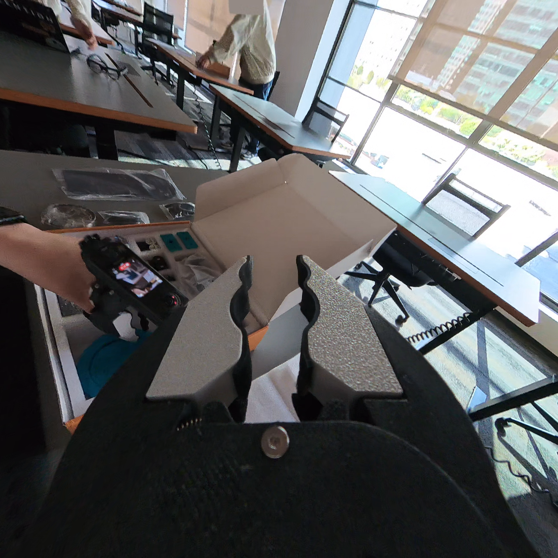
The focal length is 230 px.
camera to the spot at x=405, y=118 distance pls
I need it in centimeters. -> Roughly 302.0 centimeters.
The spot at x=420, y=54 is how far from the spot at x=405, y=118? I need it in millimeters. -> Roughly 634 millimeters.
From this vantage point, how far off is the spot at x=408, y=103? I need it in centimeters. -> Roughly 296.3 centimeters.
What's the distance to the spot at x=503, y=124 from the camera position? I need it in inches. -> Roughly 94.4 inches.
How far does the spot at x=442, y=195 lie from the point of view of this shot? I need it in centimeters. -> Roughly 172.8 centimeters.
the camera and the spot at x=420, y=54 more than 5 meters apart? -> No.
